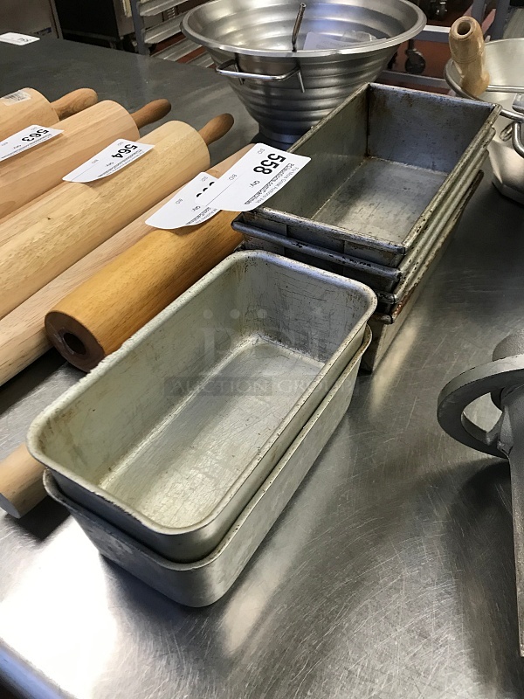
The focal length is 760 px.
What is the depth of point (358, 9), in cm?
58.3
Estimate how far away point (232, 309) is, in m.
0.42
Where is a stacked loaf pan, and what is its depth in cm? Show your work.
Position in the image: (208, 421)
Endpoints: (98, 547), (334, 274)
Size in the image = √((334 - 98)² + (547 - 274)²) = 361 px
True size ≈ 18.0 cm
Depth = focal length · true size / size in the image = 760 · 18.0 / 361 = 37.9 cm
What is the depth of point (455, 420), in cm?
35.2
